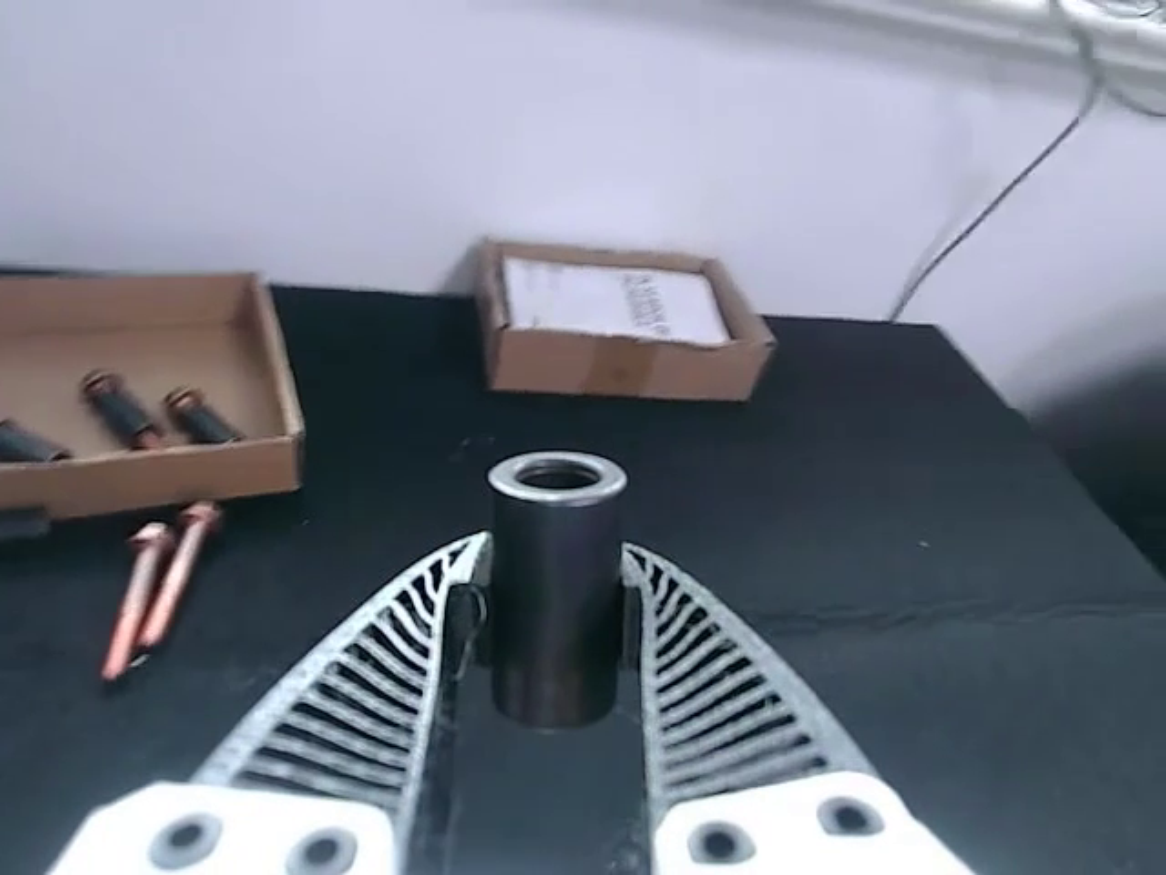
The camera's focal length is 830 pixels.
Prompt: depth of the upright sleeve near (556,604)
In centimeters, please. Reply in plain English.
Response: The upright sleeve near (556,604) is at a depth of 12.2cm.

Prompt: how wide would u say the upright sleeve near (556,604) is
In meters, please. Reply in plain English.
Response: A grasp on the upright sleeve near (556,604) requires a jaw opening of about 0.020m.

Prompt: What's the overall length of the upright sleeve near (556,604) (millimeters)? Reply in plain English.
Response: End to end, the upright sleeve near (556,604) spans about 43mm.

